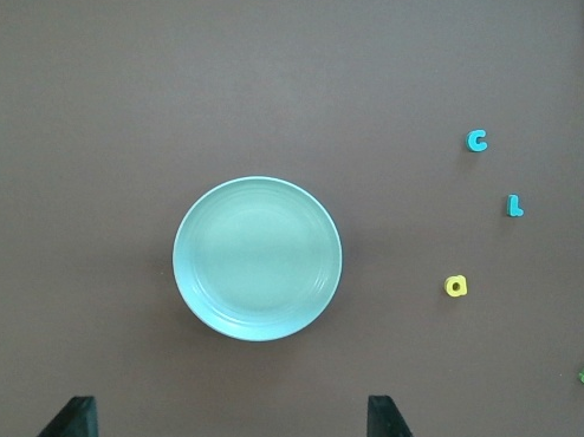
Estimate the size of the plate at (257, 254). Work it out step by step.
Actual size ≈ 19.7 cm
Edges: (198, 317), (316, 199)
Size in the image = sqrt((316 - 198)^2 + (317 - 199)^2) = 167 px
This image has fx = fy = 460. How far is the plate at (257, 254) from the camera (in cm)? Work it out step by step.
Depth = focal length * actual size / size in the image = 460 * 19.7 / 167 = 54.3 cm
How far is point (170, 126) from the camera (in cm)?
53.3
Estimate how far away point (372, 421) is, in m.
0.149
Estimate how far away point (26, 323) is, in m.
0.570
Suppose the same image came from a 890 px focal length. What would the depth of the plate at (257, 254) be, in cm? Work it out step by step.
Depth = focal length * actual size / size in the image = 890 * 19.7 / 167 = 105.0 cm
